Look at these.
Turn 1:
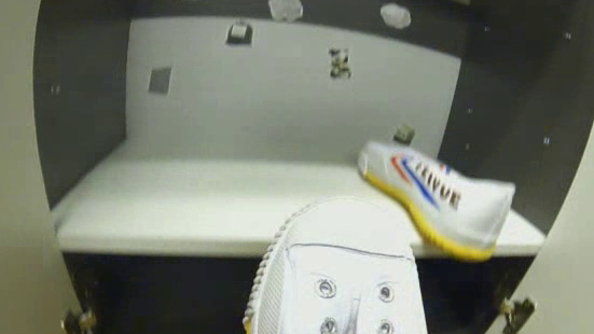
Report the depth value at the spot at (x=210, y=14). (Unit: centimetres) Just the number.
23.5
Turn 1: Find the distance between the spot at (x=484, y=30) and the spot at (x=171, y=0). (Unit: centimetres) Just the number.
26.1
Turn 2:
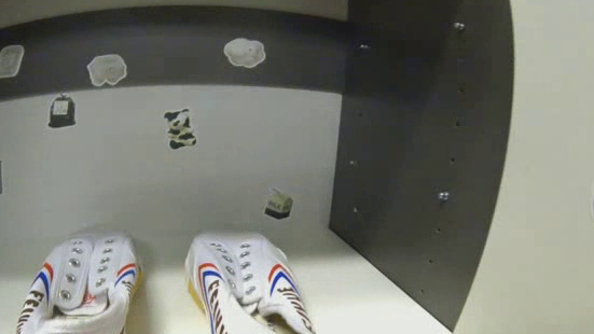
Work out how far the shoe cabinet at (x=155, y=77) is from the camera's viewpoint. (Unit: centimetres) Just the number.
37.3
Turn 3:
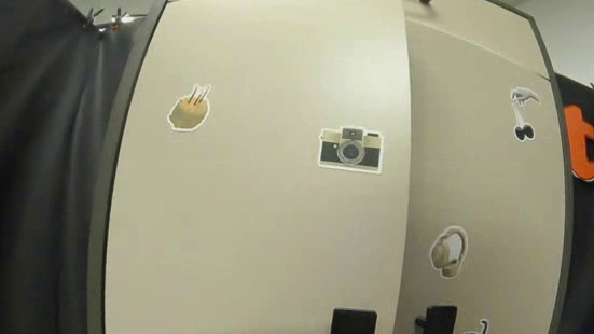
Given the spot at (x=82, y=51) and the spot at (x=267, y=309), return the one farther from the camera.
spot at (x=82, y=51)
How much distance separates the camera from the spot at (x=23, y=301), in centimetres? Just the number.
53.9
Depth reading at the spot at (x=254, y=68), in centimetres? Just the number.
25.5
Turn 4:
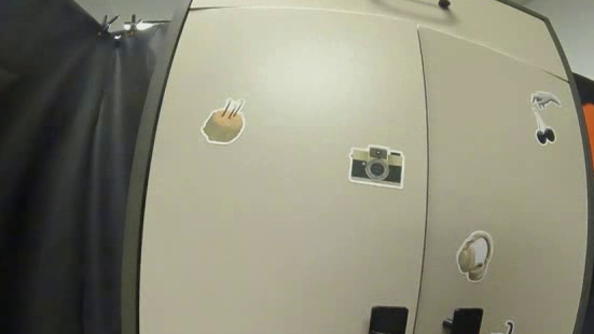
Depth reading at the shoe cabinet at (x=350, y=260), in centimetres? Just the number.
29.8
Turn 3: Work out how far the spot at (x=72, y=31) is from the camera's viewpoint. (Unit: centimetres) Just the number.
72.2
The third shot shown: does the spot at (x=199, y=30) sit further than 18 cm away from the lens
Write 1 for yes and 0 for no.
1
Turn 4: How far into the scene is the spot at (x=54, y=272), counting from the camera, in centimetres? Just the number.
62.6
